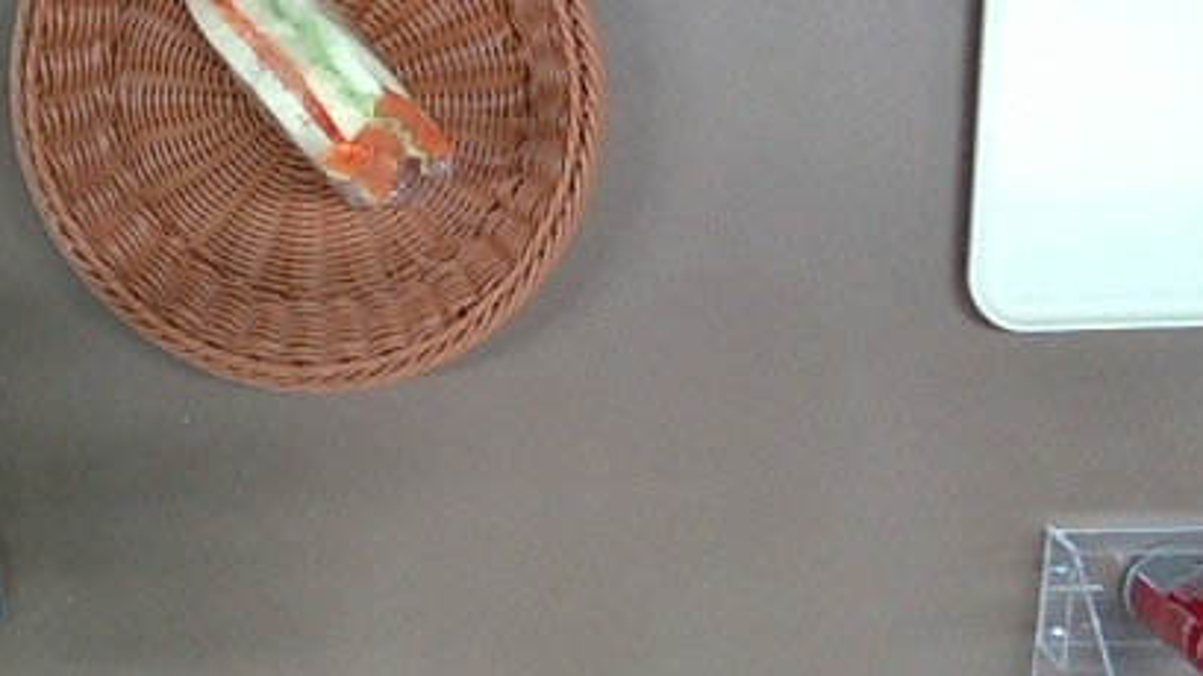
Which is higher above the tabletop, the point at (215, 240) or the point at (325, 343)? the point at (325, 343)
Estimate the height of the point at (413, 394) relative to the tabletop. approximately 0 millimetres
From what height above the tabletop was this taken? approximately 616 millimetres
